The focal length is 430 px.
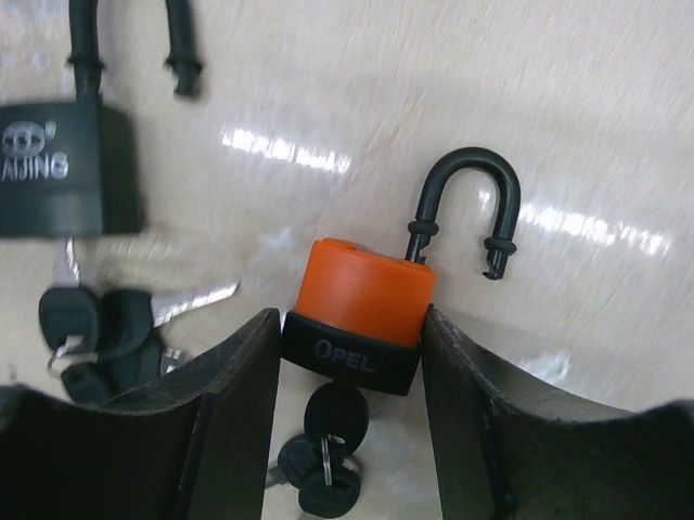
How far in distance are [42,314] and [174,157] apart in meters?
0.077

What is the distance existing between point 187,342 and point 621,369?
162 millimetres

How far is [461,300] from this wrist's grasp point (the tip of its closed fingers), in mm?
39

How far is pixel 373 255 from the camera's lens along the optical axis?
13.8 centimetres

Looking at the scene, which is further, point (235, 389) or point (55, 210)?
point (55, 210)

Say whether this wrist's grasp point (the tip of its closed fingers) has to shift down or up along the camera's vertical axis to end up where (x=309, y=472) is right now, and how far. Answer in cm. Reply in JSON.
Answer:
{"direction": "down", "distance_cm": 6.0}

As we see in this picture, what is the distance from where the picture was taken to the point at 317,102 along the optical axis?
0.150 metres

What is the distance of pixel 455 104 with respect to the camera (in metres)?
0.142

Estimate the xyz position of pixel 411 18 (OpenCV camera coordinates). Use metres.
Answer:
(0.019, -0.083, 0.141)

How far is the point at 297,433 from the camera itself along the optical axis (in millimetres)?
169

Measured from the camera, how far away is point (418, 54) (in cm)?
14.2

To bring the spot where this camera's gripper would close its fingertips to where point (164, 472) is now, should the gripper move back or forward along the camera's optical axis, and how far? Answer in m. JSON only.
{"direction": "back", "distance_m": 0.092}

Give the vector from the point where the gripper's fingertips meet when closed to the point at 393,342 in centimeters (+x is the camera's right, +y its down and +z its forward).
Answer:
(1.3, 0.6, -1.3)

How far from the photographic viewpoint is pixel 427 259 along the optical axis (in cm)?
15.1

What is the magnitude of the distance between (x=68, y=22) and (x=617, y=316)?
0.215 metres

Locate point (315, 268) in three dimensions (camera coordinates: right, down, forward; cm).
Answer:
(-1.3, 0.0, 14.0)

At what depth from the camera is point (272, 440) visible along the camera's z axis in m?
0.163

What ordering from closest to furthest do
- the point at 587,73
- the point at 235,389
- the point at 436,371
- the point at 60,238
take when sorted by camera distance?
the point at 235,389 < the point at 436,371 < the point at 587,73 < the point at 60,238

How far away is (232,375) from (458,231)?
0.093m

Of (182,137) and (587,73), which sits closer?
(587,73)

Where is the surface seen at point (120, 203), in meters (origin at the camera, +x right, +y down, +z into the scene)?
(-0.083, -0.023, 0.150)

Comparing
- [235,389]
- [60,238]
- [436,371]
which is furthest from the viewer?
[60,238]

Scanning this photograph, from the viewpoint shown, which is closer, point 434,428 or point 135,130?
point 434,428

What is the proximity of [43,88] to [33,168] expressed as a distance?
0.155 ft

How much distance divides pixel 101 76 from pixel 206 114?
0.039m

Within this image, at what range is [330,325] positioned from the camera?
136mm

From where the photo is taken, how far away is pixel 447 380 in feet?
0.321
